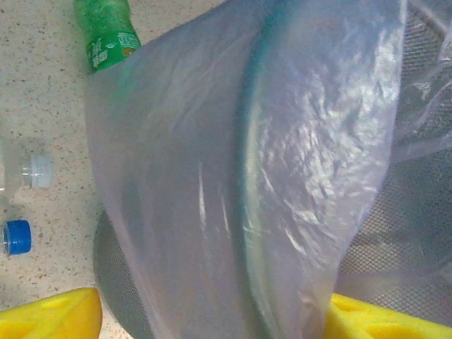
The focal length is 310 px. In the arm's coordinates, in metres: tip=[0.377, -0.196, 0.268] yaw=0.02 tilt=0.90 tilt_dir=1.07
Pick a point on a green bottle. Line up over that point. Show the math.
Green bottle: at (111, 37)
Going straight down, the gripper lands at: (200, 305)
Error right in the image ≈ 0.009 m (measured in the arm's xy plane; from this camera angle, the point appears left of the landing spot)
Error up in the image ≈ 0.248 m
Image right, in the arm's axes = (cos(yaw), sin(yaw)) = (cos(0.02), sin(0.02)) = (1.000, 0.020)
Image up, in the arm's axes = (-sin(yaw), cos(yaw)) = (-0.020, 1.000)
Move = error right * image right + error up * image up = 0.009 * (1.000, 0.020) + 0.248 * (-0.020, 1.000) = (0.004, 0.248) m
Target = tip + move = (0.377, -0.196) + (0.004, 0.248) = (0.381, 0.052) m
Distance to move = sqrt(0.004^2 + 0.248^2) = 0.248 m
Lined up before the move (within 0.02 m)? 0.248 >= 0.02, so no
